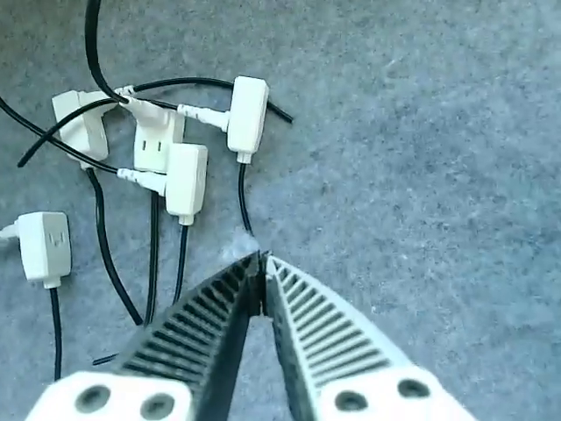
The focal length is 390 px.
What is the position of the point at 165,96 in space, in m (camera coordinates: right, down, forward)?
(-0.087, -0.087, 0.303)

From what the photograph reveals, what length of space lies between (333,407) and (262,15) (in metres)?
0.29

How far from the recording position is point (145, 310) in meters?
0.29

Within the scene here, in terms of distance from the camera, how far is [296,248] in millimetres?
272

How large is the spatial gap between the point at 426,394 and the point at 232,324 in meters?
0.05

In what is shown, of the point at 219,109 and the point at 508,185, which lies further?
the point at 219,109

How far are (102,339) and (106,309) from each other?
0.02 metres

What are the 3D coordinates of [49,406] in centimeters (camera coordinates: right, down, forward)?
(-4.0, 3.4, 6.9)

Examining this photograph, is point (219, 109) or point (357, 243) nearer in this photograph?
point (357, 243)

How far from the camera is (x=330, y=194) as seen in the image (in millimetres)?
272

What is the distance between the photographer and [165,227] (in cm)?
29.2

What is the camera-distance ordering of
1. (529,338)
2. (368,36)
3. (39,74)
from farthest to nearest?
(39,74), (368,36), (529,338)

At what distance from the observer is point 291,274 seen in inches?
4.51

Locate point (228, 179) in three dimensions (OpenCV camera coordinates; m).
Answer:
(-0.037, -0.023, 0.287)

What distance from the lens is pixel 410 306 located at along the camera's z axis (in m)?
0.25

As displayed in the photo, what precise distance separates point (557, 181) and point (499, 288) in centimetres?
7.6

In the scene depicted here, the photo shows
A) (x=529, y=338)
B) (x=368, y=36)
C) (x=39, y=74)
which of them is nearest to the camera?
(x=529, y=338)

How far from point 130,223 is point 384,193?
186 millimetres

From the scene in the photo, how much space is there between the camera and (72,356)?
0.29 meters

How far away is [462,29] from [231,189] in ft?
0.63

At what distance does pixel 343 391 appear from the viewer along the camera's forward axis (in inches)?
2.88

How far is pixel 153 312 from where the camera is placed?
0.944 ft
